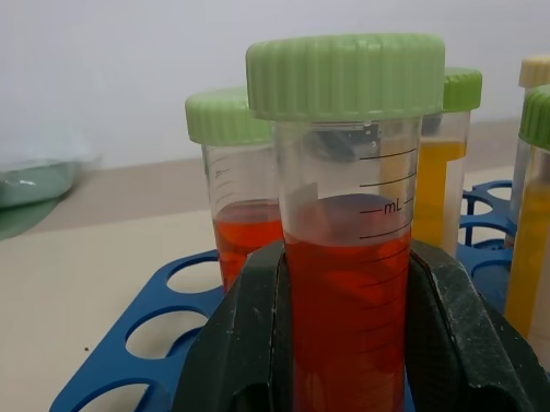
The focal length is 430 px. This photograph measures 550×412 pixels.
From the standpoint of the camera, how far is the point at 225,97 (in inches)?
4.92

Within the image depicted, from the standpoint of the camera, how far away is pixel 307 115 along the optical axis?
0.07 m

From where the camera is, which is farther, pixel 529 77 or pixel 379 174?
pixel 529 77

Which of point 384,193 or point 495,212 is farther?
point 495,212

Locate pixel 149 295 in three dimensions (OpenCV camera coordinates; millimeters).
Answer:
(-48, 35, 171)

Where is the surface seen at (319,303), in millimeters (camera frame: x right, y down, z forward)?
(8, 18, 78)

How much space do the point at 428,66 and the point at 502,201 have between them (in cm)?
17.6

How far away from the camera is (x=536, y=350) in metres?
0.12

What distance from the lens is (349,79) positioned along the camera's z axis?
0.209 ft

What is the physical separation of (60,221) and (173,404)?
0.38 metres

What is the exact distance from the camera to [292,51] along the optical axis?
6.5 cm

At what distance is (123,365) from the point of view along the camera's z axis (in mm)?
132

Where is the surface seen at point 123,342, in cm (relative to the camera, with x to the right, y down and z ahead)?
(-4.9, 4.4, 14.3)

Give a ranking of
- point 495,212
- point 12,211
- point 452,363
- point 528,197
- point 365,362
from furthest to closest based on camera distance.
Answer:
point 12,211, point 495,212, point 528,197, point 365,362, point 452,363

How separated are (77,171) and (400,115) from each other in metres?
0.47

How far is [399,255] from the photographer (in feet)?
0.25

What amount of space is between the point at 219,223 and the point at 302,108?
0.256ft

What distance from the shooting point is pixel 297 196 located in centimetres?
7.7

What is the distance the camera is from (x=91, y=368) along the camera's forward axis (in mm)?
132

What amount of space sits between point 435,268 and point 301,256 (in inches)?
0.96

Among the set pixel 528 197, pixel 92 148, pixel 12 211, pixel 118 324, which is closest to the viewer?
pixel 528 197
